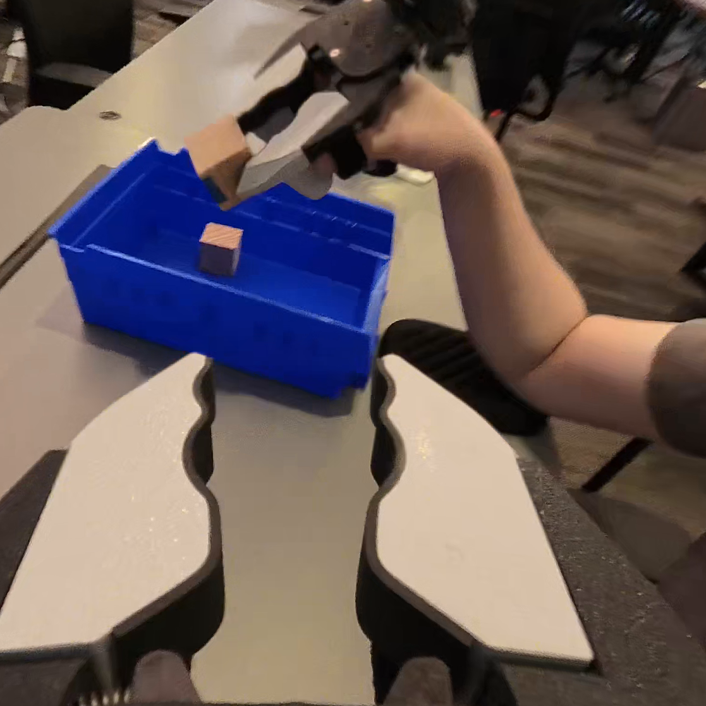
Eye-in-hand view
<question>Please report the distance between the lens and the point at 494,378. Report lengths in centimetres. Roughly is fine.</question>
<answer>roughly 55 centimetres</answer>
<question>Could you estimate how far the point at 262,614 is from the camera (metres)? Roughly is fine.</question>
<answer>roughly 0.34 metres</answer>
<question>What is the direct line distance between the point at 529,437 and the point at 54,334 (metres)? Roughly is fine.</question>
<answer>roughly 0.48 metres</answer>
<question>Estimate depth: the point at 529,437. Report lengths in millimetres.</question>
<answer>roughly 534 millimetres</answer>
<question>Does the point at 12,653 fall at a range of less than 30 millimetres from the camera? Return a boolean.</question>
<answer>false</answer>
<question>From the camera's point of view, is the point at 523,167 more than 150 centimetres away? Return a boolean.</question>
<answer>true</answer>
